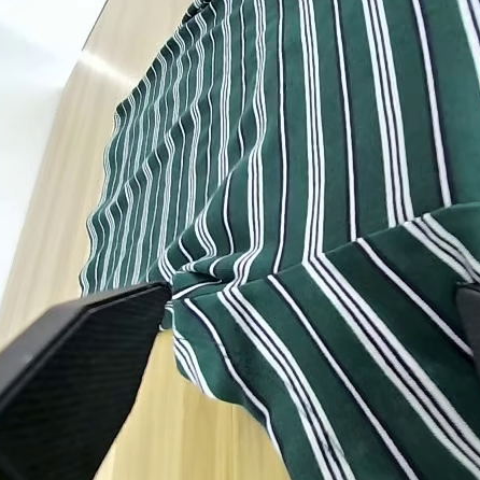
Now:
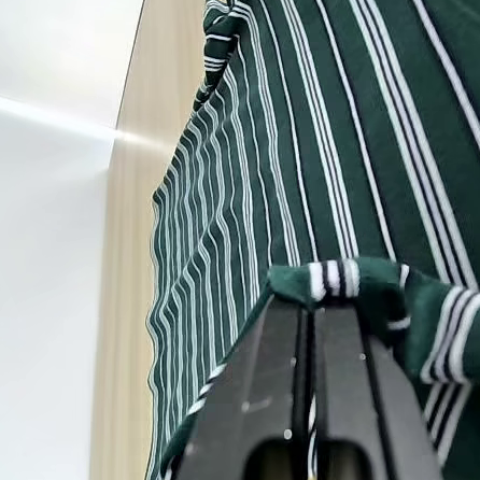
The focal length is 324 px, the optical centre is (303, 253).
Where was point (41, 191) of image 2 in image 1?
out of view
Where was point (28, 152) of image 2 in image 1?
out of view
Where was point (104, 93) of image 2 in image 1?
[80, 9]
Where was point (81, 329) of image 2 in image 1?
out of view
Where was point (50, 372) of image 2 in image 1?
out of view
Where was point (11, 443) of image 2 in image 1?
out of view
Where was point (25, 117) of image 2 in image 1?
out of view
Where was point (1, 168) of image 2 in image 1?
out of view
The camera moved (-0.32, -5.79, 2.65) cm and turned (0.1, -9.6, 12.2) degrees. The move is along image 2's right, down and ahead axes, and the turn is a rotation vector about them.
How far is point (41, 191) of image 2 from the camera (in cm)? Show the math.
In image 1: out of view, so can't triangulate
Depth by eye: about 71.4 cm
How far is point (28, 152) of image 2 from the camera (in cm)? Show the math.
In image 1: out of view, so can't triangulate
Depth by eye: about 72.2 cm
